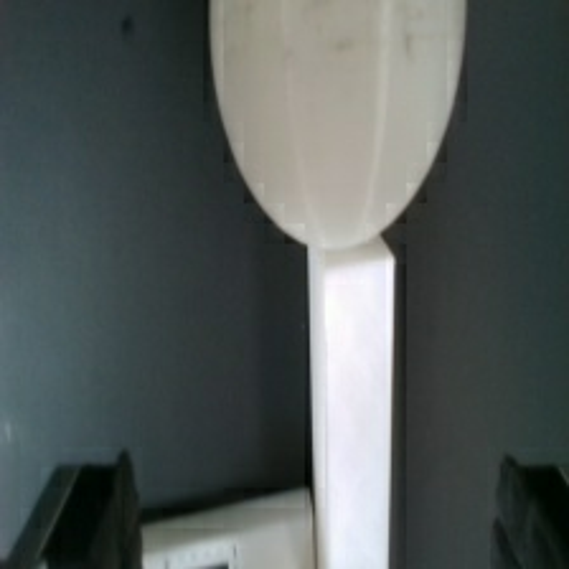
Operator: Which of these is closer to the viewer: pixel 168,224 or pixel 311,186?
[A] pixel 311,186
[B] pixel 168,224
Robot: [A]
Operator: Next: depth of pixel 245,516 minus depth of pixel 372,443.
[A] 2.9 cm
[B] 6.2 cm
Robot: [A]
Operator: At what distance from the camera does pixel 72,514 appear?
[A] 7.0 cm
[B] 10.6 cm
Robot: [A]
Operator: What is the distance between pixel 168,224 and pixel 204,143, measured point to point?
Robot: 2.0 cm
Operator: Please determine how far apart pixel 245,516 and pixel 311,186 are.
[A] 9.1 cm
[B] 5.0 cm
Robot: [A]
Operator: How far does pixel 344,128 lie from the point of view of this shot?
[A] 8.8 cm
[B] 40.2 cm
[C] 18.8 cm
Robot: [A]
